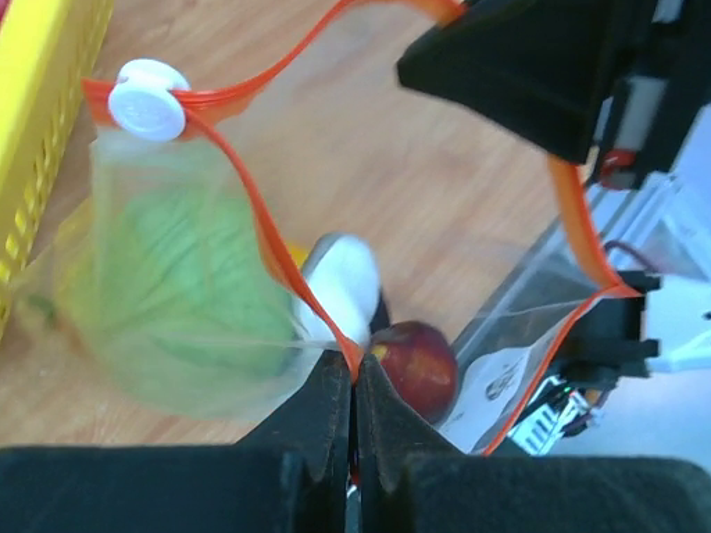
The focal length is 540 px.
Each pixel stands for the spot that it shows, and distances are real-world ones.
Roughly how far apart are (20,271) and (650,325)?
423 mm

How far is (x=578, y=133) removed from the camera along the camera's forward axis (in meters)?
0.184

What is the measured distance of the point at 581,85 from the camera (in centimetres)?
17.0

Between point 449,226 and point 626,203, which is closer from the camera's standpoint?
point 449,226

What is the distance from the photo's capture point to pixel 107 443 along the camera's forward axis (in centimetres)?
36.9

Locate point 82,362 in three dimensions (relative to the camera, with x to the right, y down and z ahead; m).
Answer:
(-0.192, 0.068, 0.375)

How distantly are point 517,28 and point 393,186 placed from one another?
0.336 m

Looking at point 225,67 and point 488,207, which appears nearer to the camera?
point 225,67

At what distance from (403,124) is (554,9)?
1.218ft

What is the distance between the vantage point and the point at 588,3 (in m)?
0.149

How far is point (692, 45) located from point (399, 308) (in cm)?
36.5

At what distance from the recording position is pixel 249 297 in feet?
0.660

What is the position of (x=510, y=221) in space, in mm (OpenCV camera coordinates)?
(154, -45, 543)

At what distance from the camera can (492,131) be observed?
560mm

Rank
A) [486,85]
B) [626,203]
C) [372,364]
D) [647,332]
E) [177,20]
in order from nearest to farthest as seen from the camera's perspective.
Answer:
[372,364] < [486,85] < [647,332] < [177,20] < [626,203]

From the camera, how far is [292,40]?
49.6 cm

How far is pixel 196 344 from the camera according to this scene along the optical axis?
200 millimetres

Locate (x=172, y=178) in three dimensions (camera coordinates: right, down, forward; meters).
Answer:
(-0.068, -0.033, 0.204)

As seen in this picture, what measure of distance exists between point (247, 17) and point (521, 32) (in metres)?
0.379

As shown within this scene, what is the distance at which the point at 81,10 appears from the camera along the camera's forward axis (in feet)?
0.968

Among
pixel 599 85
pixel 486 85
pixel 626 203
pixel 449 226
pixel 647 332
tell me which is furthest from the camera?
pixel 626 203

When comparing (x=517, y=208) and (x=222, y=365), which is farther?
(x=517, y=208)

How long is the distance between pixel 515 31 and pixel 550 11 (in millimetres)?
13
